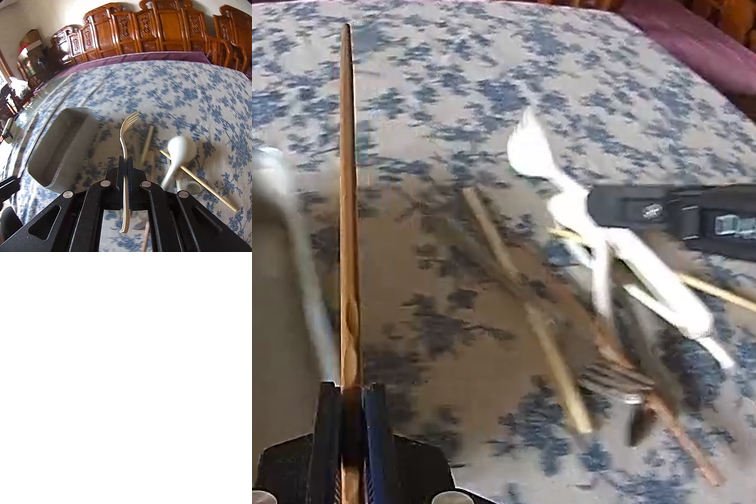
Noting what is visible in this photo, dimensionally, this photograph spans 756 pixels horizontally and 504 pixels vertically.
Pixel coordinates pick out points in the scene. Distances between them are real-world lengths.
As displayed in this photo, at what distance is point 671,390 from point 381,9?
0.56 meters

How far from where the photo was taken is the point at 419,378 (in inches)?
10.44

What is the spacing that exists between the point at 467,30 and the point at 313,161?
33.9cm

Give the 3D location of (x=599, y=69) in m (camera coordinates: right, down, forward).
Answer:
(0.124, -0.216, 0.616)

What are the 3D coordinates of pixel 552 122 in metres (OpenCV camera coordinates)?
(0.049, -0.119, 0.489)

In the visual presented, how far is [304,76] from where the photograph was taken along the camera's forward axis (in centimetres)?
45.8

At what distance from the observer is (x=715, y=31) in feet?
4.32

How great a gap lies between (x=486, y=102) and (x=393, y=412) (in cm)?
32.7

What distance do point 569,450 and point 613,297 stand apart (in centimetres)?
11.6

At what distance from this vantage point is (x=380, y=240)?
1.075 ft

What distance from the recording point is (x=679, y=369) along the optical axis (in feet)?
1.03

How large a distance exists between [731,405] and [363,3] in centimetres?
61.5

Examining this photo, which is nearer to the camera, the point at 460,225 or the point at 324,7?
the point at 460,225

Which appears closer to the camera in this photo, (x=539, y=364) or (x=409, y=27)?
(x=539, y=364)

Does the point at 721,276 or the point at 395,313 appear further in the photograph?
the point at 721,276

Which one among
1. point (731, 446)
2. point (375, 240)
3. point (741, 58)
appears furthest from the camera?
point (741, 58)

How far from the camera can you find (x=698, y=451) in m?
0.28

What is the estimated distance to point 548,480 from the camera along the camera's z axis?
0.796 ft

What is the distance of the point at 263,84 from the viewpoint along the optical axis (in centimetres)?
43.7

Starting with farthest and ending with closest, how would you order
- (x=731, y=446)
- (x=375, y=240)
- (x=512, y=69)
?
(x=512, y=69) > (x=375, y=240) > (x=731, y=446)

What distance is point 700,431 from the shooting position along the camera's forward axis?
285 mm

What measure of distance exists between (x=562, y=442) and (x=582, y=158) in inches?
10.34

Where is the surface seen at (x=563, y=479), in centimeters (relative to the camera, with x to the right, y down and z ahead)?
(3.4, 10.9, 24.5)
